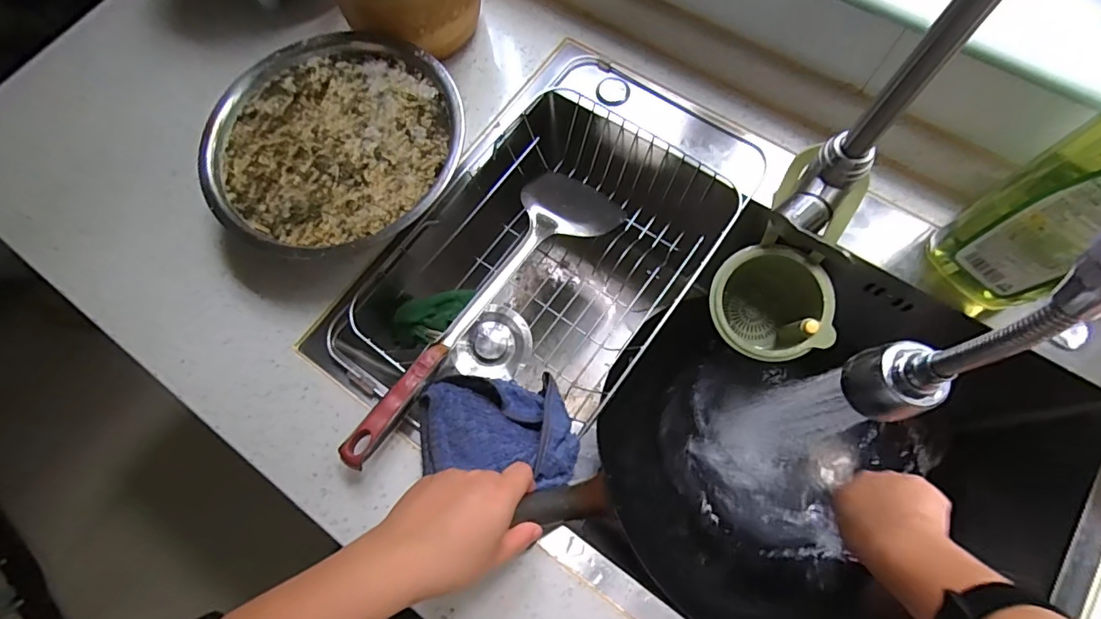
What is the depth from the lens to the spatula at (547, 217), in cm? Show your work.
Edges: (338, 452), (607, 198)
Physical size across the view ≈ 35.8 cm
Size in pixels = √((607 - 338)² + (452 - 198)²) = 370 px
Focal length ≈ 520 px
Distance from the camera = focal length × physical size / size in pixels = 520 × 35.8 / 370 = 50.3 cm
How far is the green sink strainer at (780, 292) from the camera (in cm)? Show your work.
Edges: (772, 222), (772, 362)
Physical size across the view ≈ 15.1 cm
Size in pixels = 362 - 222 = 140 px
Distance from the camera = focal length × physical size / size in pixels = 520 × 15.1 / 140 = 56.1 cm
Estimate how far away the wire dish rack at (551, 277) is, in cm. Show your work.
Edges: (616, 107), (356, 467)
Physical size across the view ≈ 46.3 cm
Size in pixels = √((616 - 356)² + (467 - 107)²) = 444 px
Distance from the camera = focal length × physical size / size in pixels = 520 × 46.3 / 444 = 54.2 cm
